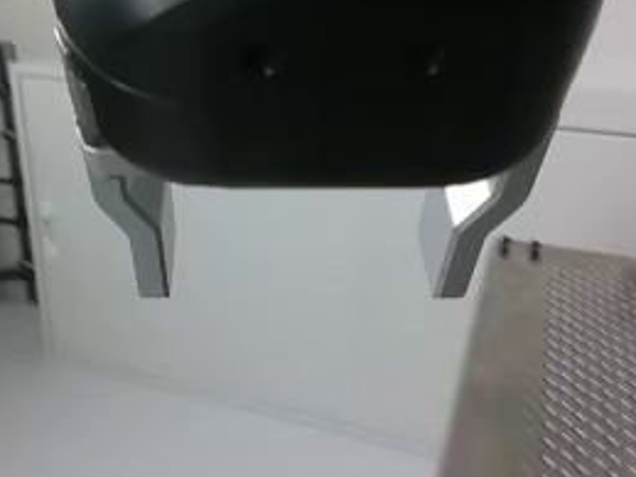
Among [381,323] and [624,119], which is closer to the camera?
[624,119]

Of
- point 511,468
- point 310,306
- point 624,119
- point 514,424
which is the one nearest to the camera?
point 511,468

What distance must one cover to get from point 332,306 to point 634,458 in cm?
99.0

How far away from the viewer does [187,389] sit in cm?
167.8

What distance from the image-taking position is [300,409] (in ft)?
5.27

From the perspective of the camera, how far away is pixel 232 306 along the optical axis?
155.6 cm

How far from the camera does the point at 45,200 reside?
1.60 metres

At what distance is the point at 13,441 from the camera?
1481 mm

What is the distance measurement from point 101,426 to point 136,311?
25.9 cm

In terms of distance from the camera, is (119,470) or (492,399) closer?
(492,399)

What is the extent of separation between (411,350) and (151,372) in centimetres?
61.2

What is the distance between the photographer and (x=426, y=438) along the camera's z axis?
153.9 centimetres

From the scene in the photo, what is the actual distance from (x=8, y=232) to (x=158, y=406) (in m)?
0.67

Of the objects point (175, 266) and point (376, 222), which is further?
point (175, 266)

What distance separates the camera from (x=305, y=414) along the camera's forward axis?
1607mm

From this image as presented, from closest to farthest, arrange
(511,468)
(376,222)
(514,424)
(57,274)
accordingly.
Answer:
(511,468) < (514,424) < (376,222) < (57,274)

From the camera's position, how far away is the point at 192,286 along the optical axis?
1568mm

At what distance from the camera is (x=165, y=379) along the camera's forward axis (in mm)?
1688

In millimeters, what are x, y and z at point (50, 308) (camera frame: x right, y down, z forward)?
(-630, 165, 1711)

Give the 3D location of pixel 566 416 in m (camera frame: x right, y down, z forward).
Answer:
(0.174, 0.126, 0.548)

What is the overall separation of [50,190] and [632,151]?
1129mm

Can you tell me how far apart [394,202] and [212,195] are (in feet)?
1.19

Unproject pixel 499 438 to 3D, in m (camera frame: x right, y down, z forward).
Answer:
(0.122, 0.135, 0.517)
